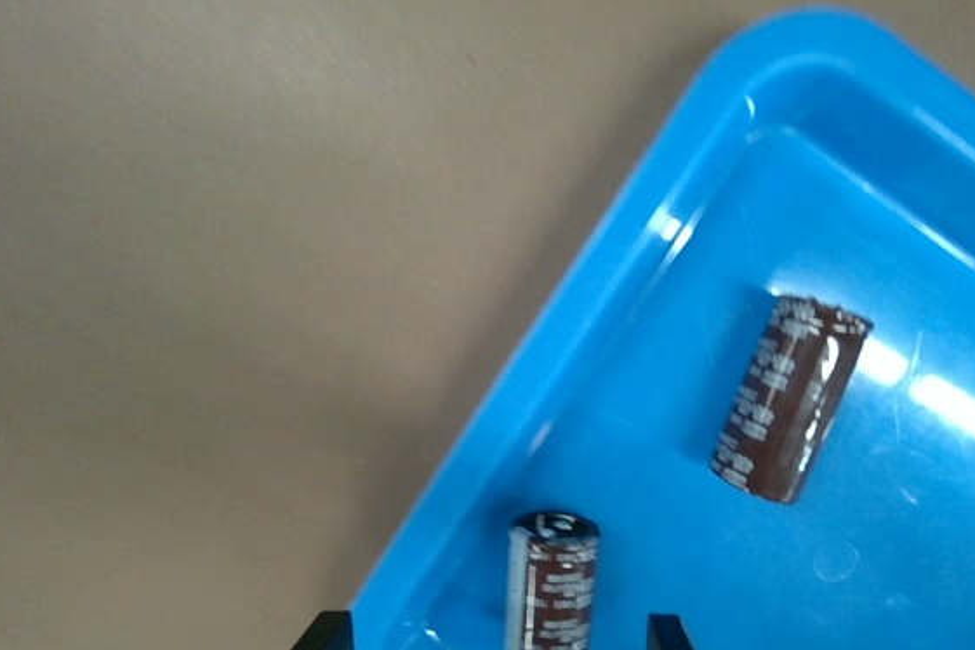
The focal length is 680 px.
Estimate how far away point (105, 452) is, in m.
0.24
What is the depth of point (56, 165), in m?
0.22
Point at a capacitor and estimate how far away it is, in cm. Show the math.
Position in the image: (553, 590)
Edges: (506, 590), (593, 593)
Apparent span = √((593 − 506)² + (593 − 590)²) = 87 px
True span ≈ 2.8 cm
Depth = focal length × true span ÷ apparent span = 680 × 2.8 ÷ 87 = 21.9 cm
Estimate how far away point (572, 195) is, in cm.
21.9
